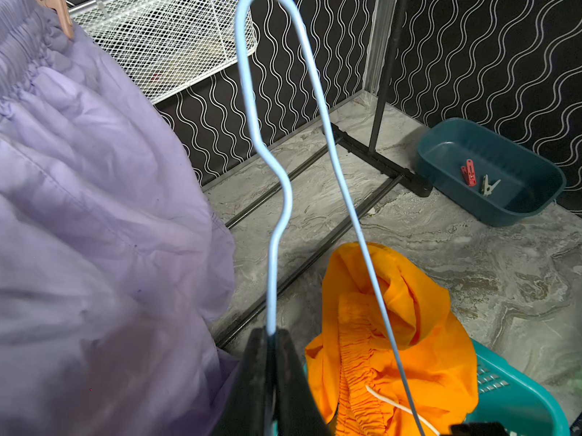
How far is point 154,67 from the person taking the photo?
1.062ft

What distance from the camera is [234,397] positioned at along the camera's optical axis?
0.067 m

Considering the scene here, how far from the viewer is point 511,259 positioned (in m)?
0.497

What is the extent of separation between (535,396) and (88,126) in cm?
54.1

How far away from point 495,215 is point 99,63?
26.24 inches

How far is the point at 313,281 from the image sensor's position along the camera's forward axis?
50.4 centimetres

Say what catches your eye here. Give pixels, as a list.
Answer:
- hanger [271, 271]

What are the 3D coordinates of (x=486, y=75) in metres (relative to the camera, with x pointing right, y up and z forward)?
(0.431, 0.297, 0.561)

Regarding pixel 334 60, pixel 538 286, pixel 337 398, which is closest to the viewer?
pixel 337 398

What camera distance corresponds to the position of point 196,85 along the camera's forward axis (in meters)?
0.502

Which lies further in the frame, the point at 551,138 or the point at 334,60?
the point at 334,60

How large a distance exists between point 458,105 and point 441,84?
6.6 centimetres

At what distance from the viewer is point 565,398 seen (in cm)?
39.5

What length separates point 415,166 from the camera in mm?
595

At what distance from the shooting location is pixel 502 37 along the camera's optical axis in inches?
19.81

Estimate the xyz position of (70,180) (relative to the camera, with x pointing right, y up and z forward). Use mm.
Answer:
(-144, 23, 148)

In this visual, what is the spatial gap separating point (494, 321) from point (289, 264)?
365mm

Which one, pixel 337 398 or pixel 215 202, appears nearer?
pixel 337 398
